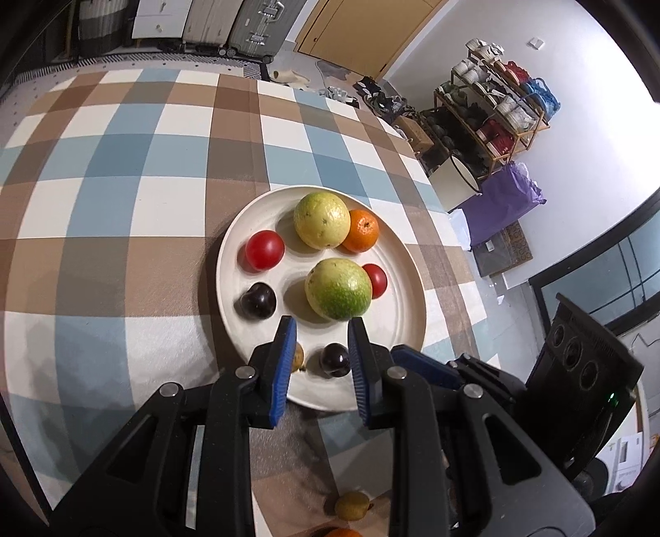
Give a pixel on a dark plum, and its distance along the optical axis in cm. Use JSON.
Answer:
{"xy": [335, 359], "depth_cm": 20.8}

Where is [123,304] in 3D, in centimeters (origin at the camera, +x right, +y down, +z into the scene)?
(-16.9, 3.9, 16.4)

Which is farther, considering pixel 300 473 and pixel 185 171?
pixel 185 171

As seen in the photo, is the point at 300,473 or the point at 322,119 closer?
the point at 300,473

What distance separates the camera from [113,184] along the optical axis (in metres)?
0.195

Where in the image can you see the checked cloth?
(103, 198)

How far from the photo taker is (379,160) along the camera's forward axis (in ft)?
1.502

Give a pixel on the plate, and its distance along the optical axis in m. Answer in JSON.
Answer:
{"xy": [406, 326], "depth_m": 0.283}

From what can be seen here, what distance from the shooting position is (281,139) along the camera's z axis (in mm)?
349

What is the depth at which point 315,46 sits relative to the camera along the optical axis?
189.3 centimetres

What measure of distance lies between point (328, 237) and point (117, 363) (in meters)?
0.226

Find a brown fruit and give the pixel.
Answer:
(297, 357)

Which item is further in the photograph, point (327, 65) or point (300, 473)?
point (327, 65)

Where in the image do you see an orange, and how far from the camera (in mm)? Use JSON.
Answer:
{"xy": [362, 230], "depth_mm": 279}

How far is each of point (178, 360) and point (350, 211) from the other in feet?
0.778

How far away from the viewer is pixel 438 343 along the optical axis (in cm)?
32.1

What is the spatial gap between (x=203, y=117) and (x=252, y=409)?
1.220 ft

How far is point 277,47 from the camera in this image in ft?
4.682

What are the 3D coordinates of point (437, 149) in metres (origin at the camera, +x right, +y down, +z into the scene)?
(0.862, -0.821, 1.647)

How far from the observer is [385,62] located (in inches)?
84.93

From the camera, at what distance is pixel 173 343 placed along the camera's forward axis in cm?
17.5

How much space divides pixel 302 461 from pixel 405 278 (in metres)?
0.242
